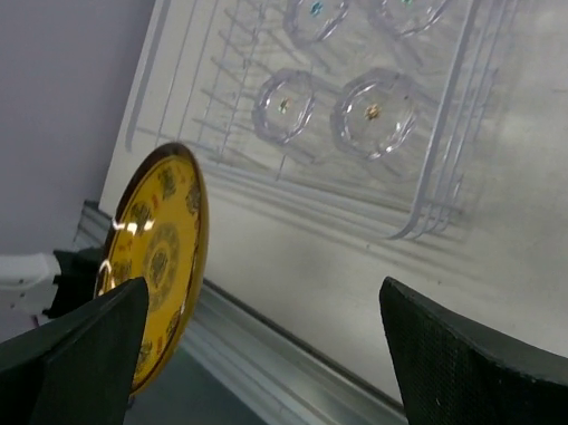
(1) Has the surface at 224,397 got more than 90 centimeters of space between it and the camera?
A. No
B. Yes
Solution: A
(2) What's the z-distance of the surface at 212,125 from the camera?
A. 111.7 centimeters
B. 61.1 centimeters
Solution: B
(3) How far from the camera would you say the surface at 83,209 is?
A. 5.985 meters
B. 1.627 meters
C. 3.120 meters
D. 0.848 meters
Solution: D
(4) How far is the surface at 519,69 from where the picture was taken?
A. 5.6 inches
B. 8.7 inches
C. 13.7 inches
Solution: C
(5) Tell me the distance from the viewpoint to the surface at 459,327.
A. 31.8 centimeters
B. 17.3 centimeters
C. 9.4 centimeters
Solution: C
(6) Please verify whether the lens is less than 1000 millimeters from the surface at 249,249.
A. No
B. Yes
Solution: B
